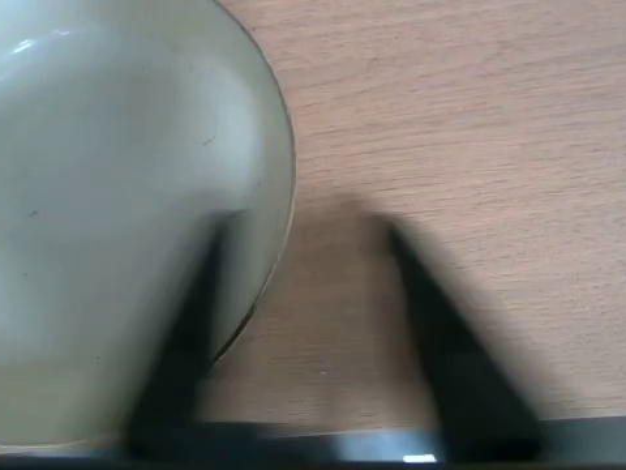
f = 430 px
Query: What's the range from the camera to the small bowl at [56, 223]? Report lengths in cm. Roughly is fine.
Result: around 17cm
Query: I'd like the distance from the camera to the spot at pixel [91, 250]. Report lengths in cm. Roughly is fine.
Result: around 17cm
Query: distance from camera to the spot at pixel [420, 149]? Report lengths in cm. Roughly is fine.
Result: around 16cm
